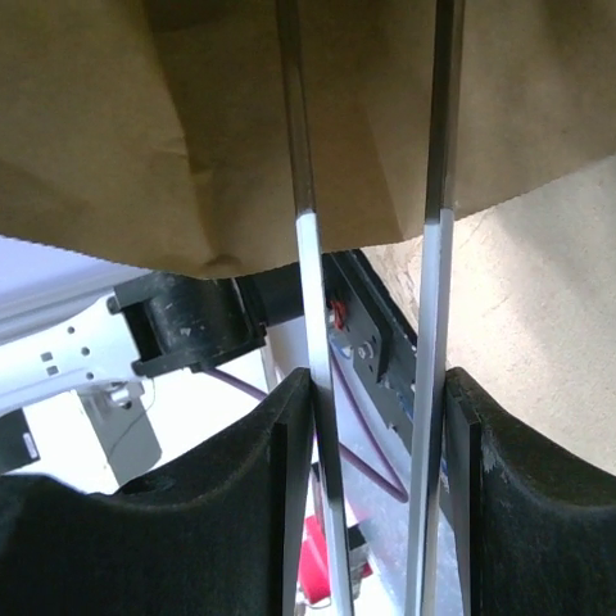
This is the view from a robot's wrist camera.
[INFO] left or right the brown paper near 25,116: left
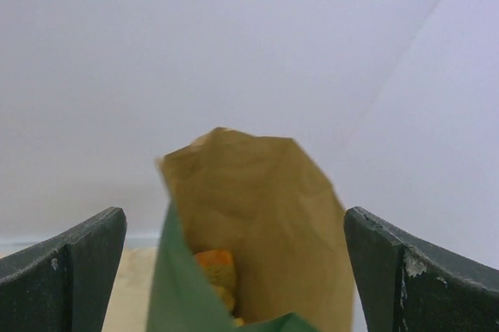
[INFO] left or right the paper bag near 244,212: right
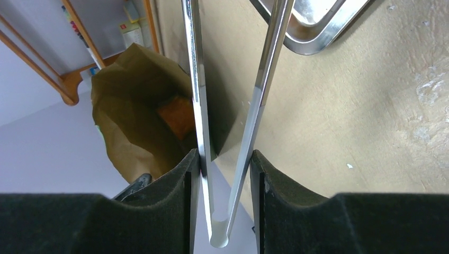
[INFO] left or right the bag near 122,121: left
